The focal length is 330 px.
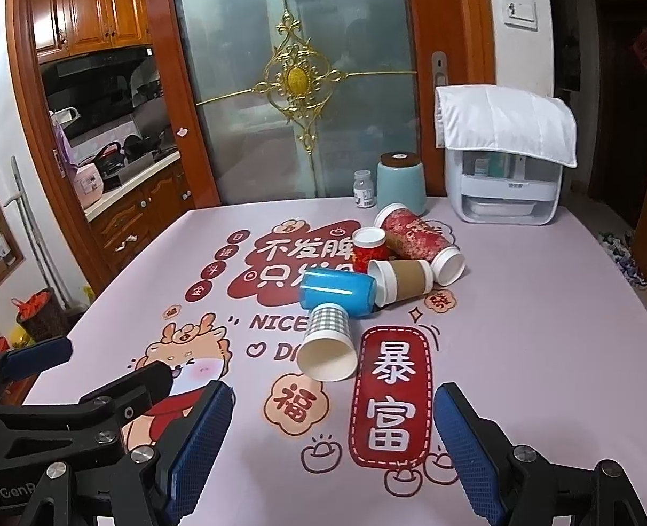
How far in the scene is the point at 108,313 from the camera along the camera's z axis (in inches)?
23.44

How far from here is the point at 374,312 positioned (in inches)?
19.18

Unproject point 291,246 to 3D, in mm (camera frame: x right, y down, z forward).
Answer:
(-67, -35, 690)

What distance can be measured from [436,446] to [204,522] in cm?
26.9

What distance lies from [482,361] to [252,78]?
841mm

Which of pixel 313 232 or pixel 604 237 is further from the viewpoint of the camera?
pixel 604 237

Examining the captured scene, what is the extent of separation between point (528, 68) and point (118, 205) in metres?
1.83

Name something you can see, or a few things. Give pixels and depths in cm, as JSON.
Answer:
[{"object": "white box", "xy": [505, 190], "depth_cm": 60.3}, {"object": "door", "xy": [297, 72], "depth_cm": 74.5}, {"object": "printed tablecloth", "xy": [559, 366], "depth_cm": 34.4}, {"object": "cups", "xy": [367, 286], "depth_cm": 45.8}]

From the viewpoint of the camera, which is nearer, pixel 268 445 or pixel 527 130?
pixel 268 445

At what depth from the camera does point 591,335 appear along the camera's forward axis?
1.216 ft

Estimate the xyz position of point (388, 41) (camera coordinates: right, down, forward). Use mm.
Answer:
(152, -555, 665)

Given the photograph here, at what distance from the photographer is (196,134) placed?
0.86m

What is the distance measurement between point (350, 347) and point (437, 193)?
1.969 feet

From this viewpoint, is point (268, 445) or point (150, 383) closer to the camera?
point (150, 383)

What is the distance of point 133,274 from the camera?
71.6 centimetres

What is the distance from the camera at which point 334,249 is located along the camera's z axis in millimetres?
656

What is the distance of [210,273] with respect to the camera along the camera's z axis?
651mm

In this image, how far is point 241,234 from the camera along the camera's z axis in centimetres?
78.3
